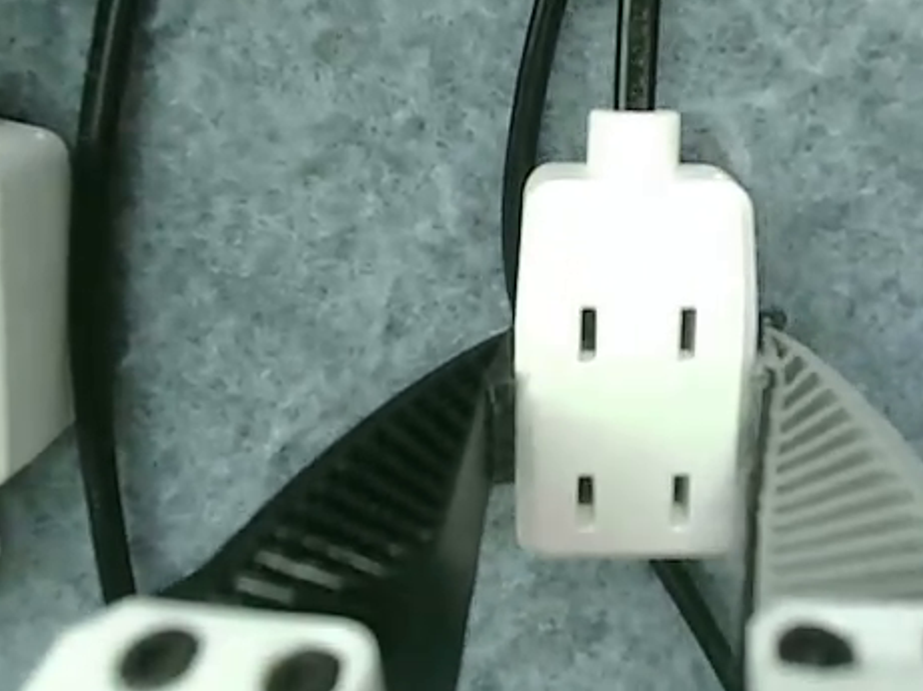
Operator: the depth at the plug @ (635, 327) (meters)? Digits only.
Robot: 0.113
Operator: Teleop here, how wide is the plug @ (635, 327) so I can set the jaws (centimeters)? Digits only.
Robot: 3.0
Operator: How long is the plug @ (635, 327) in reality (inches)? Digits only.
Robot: 2.3
